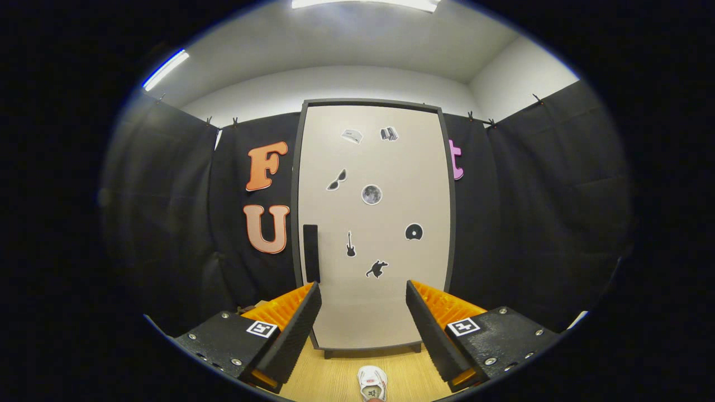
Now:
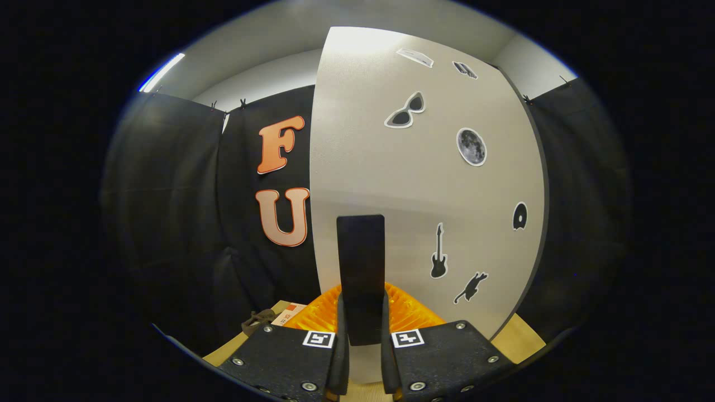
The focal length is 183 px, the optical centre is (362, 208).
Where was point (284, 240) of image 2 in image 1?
[266, 248]
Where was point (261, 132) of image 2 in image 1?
[250, 153]
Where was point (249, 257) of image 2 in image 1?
[235, 261]
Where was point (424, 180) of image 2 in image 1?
[346, 213]
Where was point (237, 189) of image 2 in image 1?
[227, 202]
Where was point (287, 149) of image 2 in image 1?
[272, 172]
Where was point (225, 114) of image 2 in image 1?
[218, 130]
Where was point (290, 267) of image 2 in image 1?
[271, 272]
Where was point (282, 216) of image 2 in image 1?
[265, 228]
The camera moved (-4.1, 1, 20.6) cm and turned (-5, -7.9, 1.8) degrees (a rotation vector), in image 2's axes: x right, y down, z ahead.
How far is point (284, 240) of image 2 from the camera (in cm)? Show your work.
Same point in image 1: (266, 248)
Lens distortion: too large to triangulate
Depth by eye: about 76.1 cm
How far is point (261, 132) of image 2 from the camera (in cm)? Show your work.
Same point in image 1: (250, 153)
Lens distortion: too large to triangulate
Depth by eye: about 74.0 cm
